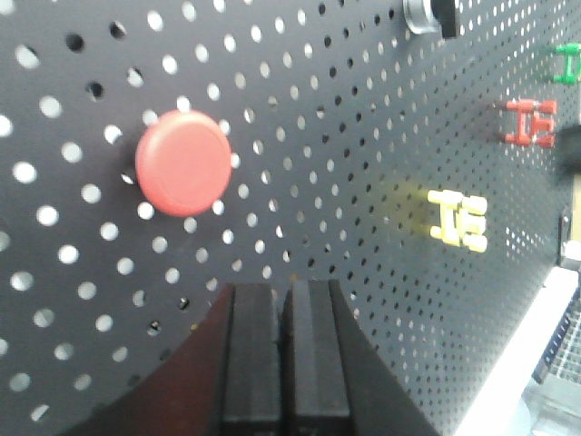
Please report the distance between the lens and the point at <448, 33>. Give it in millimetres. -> 291 millimetres.
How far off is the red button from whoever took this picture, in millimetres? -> 170 millimetres.
